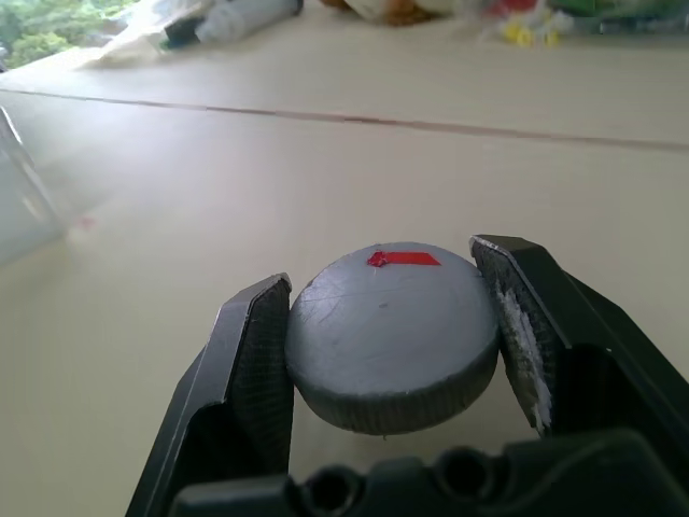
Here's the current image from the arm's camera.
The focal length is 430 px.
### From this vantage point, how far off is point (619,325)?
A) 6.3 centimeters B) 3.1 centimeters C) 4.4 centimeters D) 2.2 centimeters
A) 6.3 centimeters

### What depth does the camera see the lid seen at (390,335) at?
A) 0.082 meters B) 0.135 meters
A) 0.082 meters

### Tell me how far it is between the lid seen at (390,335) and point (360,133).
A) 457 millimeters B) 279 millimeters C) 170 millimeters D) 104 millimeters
C) 170 millimeters

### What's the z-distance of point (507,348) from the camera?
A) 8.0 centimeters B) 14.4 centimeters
A) 8.0 centimeters

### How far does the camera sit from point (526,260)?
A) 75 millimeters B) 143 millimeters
A) 75 millimeters

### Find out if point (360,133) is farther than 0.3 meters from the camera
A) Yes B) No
B) No

